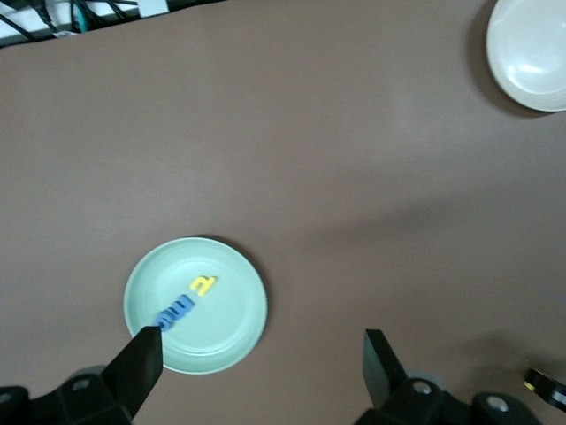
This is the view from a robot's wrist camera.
the spot at pixel 398,71 depth value (cm): 49.1
the spot at pixel 116,250 camera depth (cm): 50.0
depth at the spot at pixel 199,72 (cm): 48.4
depth to the spot at pixel 46,144 (cm): 48.6
